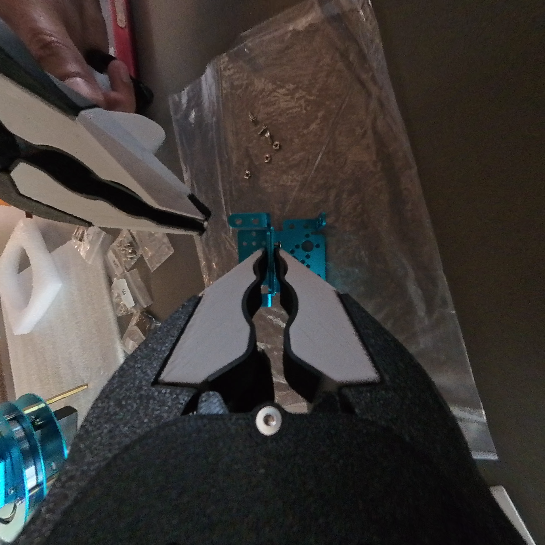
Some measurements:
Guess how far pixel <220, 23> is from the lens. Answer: Depth: 19.0 centimetres.
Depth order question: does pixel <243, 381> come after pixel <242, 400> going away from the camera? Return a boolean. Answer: False
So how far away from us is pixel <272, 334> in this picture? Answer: It's about 18.0 centimetres away.
